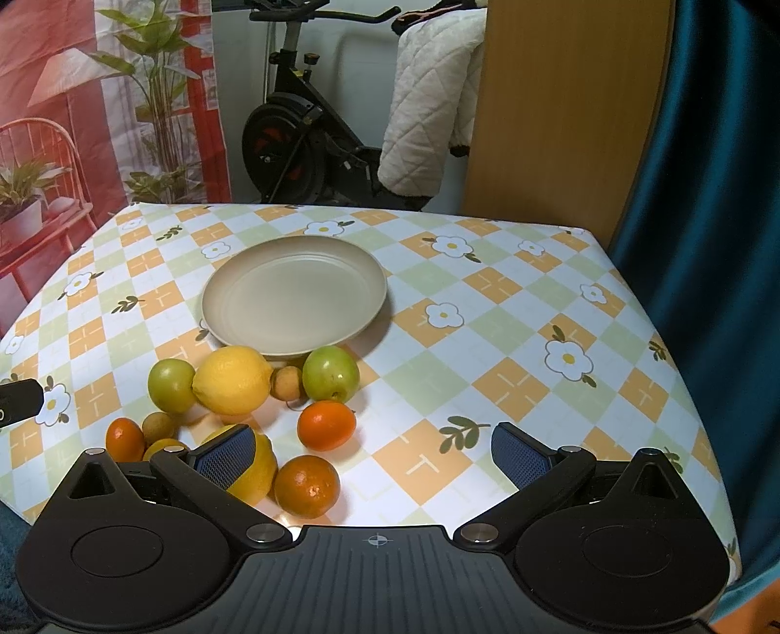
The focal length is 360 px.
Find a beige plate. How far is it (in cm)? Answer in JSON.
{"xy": [293, 293], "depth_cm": 39.7}
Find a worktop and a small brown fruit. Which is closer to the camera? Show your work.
Worktop: pixel (488, 312), depth ≈ 38.7 cm
Small brown fruit: pixel (289, 383), depth ≈ 29.1 cm
Compare the depths: 29.1 < 38.7
Answer: small brown fruit
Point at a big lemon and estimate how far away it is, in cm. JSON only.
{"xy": [233, 379], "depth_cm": 26.2}
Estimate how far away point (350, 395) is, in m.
0.29
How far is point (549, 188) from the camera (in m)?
0.57
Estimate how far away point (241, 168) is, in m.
1.48
